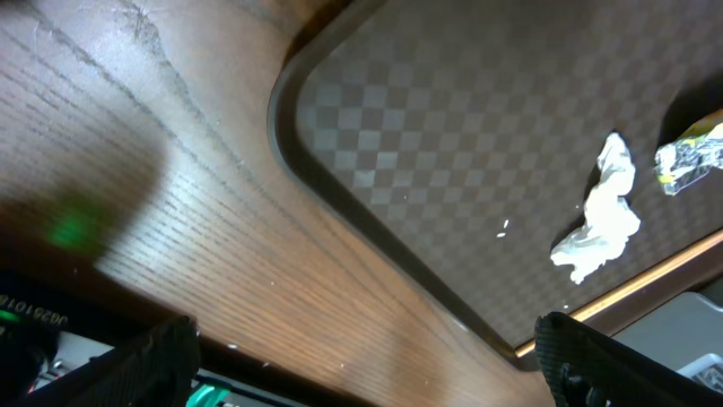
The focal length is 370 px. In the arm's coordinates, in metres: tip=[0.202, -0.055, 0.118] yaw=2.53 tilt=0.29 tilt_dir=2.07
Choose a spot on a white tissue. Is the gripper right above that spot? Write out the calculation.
White tissue: pixel (593, 244)
Where the gripper would land: (301, 139)
Offset right in the picture ~ 0.220 m
Offset up in the picture ~ -0.102 m
Picture right, in the arm's axes = (cos(yaw), sin(yaw)) = (cos(2.53), sin(2.53)) = (-0.819, 0.574)
Picture up, in the arm's axes = (-sin(yaw), cos(yaw)) = (-0.574, -0.819)
Move = offset right * picture right + offset up * picture up = 0.220 * (-0.819, 0.574) + (-0.102) * (-0.574, -0.819) = (-0.122, 0.210) m
New position = tip + move = (0.202, -0.055) + (-0.122, 0.210) = (0.080, 0.155) m
Length of the move = sqrt((-0.122)**2 + 0.210**2) = 0.243 m
Lined up (within 0.02 m)? 0.243 >= 0.02, so no
